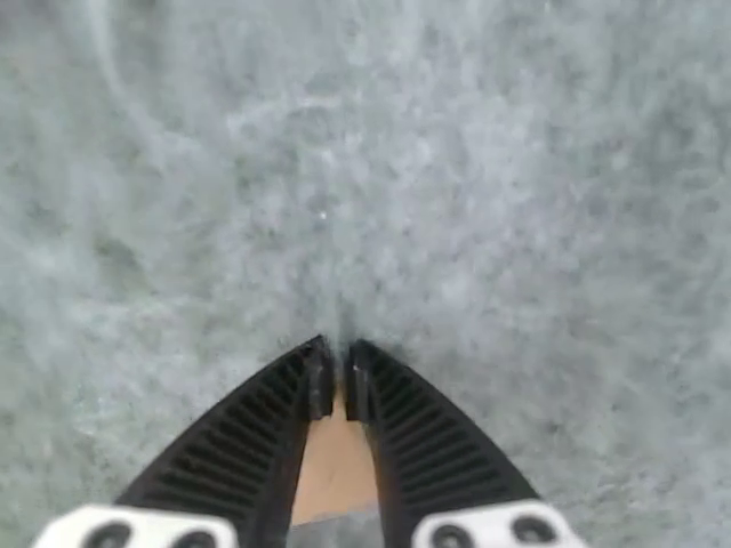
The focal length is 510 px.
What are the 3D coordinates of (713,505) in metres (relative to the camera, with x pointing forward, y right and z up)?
(0.146, 0.096, -0.066)

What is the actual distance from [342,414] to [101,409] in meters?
0.056

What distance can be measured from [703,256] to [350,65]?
0.083 m

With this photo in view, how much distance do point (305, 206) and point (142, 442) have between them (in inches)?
2.89

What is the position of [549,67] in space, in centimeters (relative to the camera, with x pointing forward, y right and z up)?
(9.1, 3.0, 3.6)

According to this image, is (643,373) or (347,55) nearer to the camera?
(347,55)

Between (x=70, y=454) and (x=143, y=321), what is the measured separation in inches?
1.79

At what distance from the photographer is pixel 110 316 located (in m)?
0.109

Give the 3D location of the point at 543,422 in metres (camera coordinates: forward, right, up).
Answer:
(0.128, 0.041, -0.037)

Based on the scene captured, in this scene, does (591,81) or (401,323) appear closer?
(591,81)

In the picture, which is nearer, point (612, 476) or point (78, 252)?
point (78, 252)

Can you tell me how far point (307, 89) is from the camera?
0.298ft

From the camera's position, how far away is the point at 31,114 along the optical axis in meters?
0.090

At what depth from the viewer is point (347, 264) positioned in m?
0.106

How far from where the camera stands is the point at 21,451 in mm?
125

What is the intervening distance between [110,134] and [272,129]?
0.029 m

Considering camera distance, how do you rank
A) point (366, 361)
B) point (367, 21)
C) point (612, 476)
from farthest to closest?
point (612, 476) > point (366, 361) > point (367, 21)

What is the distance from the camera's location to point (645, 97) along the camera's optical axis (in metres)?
0.094

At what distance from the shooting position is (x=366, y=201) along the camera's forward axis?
0.329ft

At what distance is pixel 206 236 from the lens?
0.102m

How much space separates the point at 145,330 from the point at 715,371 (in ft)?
0.433

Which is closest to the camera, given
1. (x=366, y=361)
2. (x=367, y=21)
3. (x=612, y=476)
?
(x=367, y=21)

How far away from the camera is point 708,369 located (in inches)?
4.86
